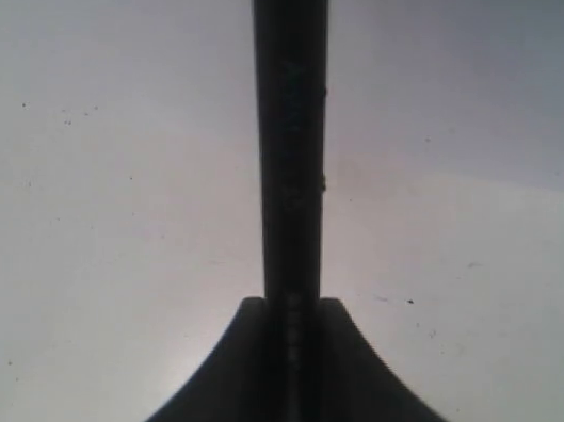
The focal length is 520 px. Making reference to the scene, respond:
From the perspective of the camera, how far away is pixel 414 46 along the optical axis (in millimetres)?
119

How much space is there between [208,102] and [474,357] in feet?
0.374

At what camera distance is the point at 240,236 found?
17.3cm

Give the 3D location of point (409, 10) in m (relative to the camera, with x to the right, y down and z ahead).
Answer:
(0.028, -0.044, 0.115)

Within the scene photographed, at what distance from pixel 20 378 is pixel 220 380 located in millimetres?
263

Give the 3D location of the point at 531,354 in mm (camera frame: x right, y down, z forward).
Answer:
(75, 43, 160)

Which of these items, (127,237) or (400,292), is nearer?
(400,292)

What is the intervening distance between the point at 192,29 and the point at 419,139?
6.5 centimetres

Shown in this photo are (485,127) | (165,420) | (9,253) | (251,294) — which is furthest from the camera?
(9,253)

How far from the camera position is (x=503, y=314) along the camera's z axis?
0.154 m

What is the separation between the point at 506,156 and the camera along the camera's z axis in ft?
0.415

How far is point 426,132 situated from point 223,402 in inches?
3.33

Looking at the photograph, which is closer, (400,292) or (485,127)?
(485,127)

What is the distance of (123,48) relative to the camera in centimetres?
14.7

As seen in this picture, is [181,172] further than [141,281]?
No

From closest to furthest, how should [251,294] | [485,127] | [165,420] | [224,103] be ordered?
[165,420] → [485,127] → [224,103] → [251,294]

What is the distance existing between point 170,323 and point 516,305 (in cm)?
13.0

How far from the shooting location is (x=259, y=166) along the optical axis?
0.153 meters

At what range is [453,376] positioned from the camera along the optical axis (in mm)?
177

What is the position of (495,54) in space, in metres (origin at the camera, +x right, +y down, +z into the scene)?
(0.047, -0.034, 0.114)

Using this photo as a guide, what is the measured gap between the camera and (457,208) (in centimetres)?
13.9

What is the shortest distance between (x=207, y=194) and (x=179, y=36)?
50 millimetres

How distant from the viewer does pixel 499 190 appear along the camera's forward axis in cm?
13.2
